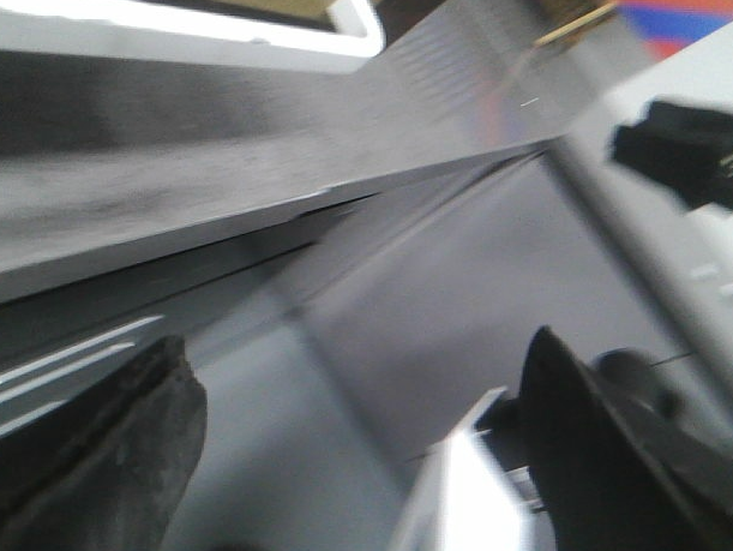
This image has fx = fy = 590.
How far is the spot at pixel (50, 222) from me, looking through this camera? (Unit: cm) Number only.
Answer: 25.4
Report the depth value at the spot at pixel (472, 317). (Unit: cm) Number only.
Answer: 104.4
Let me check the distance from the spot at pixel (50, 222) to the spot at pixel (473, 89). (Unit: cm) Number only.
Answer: 56.8
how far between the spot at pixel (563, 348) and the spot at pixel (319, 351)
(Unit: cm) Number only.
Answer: 122.2
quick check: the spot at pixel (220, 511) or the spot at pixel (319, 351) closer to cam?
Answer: spot at pixel (220, 511)
